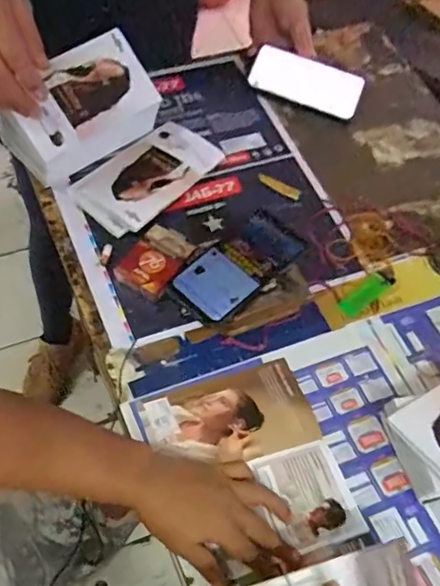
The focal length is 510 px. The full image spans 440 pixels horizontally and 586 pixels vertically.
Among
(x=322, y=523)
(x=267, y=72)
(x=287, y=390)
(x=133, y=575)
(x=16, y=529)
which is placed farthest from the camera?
(x=133, y=575)

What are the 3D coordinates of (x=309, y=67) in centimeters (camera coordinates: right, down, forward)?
(12.0, -30.8, 83.3)

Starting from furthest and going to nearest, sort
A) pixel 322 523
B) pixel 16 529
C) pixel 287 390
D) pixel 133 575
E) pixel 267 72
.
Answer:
pixel 133 575 > pixel 267 72 > pixel 287 390 > pixel 322 523 > pixel 16 529

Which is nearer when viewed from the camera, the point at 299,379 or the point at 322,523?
the point at 322,523

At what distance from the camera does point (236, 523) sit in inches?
17.07

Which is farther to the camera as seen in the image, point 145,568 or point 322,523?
point 145,568

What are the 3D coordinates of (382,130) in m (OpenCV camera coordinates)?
(0.224, -0.218, 0.826)

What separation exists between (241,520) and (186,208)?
0.402 m

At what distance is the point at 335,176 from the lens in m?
0.774

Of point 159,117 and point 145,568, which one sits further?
point 145,568

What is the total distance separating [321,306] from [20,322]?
1099 millimetres

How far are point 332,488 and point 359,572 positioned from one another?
0.322 ft

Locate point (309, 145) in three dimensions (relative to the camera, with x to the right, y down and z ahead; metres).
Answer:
(0.120, -0.195, 0.793)

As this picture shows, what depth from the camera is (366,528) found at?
0.491 meters

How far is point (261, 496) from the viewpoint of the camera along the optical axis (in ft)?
1.518

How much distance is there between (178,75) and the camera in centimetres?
83.9

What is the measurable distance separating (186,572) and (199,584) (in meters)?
0.016

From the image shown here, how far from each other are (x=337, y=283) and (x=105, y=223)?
0.294m

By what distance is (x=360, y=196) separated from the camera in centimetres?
75.0

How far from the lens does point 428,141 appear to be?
2.689 feet

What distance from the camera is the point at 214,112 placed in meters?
0.796

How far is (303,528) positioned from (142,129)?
1.757 ft

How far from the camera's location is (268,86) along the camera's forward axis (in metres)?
0.828
